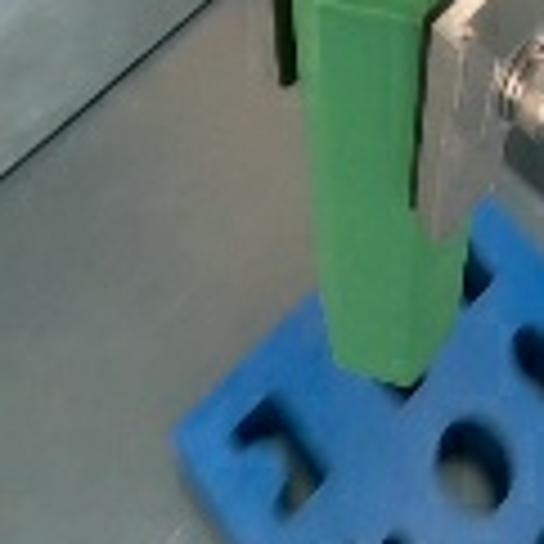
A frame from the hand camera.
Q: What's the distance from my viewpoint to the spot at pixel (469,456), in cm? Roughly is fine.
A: 42 cm
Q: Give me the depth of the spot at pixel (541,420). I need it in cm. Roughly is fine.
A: 39 cm
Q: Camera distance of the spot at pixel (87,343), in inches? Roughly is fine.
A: 19 in
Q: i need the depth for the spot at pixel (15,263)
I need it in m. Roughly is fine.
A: 0.51 m
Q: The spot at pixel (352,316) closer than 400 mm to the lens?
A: yes
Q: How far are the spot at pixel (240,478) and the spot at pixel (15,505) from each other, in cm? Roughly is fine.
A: 15 cm
